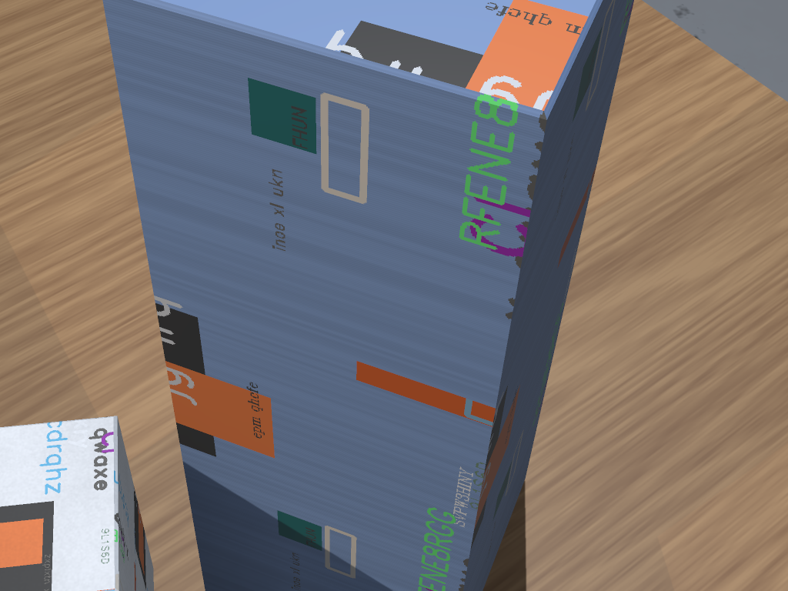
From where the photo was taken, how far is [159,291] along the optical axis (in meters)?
0.251

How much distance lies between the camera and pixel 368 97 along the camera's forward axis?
19.0cm

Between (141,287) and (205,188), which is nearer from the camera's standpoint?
(205,188)

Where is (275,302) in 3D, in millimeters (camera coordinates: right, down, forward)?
(-22, 1, 239)

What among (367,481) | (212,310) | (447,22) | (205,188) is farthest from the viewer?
(367,481)

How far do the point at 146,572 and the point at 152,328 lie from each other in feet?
0.332

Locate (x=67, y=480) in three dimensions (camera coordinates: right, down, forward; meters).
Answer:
(-0.075, 0.042, 0.287)

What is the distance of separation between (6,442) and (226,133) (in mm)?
122

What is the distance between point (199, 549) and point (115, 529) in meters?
0.058

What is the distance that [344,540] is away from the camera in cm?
30.0

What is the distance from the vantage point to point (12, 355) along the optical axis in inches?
16.01

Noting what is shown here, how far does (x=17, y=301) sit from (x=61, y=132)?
82mm

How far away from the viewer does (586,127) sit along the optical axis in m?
0.235

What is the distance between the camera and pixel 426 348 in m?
0.231

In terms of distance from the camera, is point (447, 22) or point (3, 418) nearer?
point (447, 22)

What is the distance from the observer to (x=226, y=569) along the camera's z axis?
0.338 m

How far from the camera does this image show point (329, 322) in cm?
23.7

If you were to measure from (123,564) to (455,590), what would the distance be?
78 millimetres

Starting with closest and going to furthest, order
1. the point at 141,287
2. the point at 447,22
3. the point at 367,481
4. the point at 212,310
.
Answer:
the point at 447,22 → the point at 212,310 → the point at 367,481 → the point at 141,287

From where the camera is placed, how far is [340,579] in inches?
12.44

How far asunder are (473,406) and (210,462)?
3.31 inches

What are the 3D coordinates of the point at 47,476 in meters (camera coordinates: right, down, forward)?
(-0.079, 0.042, 0.288)
